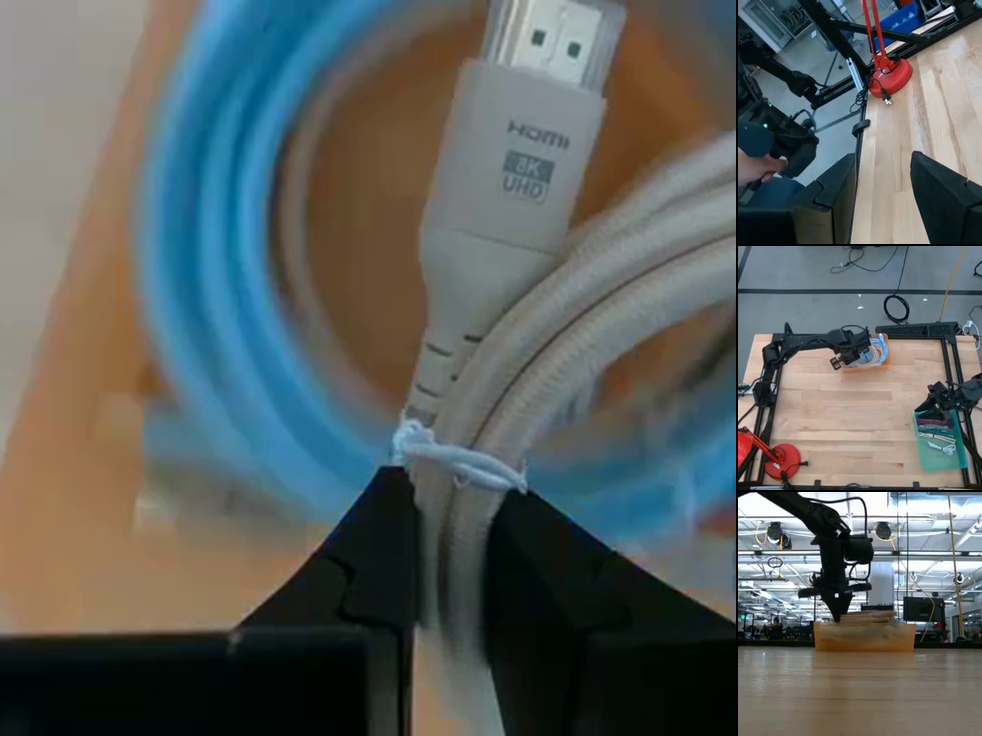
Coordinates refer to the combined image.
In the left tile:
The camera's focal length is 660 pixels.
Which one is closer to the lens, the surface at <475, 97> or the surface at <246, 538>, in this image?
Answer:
The surface at <475, 97>.
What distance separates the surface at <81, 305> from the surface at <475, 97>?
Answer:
4.3 inches.
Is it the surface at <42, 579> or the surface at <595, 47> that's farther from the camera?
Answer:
The surface at <42, 579>.
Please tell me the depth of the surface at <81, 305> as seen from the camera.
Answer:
6.2 inches.
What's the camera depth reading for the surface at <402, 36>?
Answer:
5.9 inches.
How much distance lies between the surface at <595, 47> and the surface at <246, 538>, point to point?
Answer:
5.5 inches.
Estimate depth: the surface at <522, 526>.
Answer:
3.2 inches.
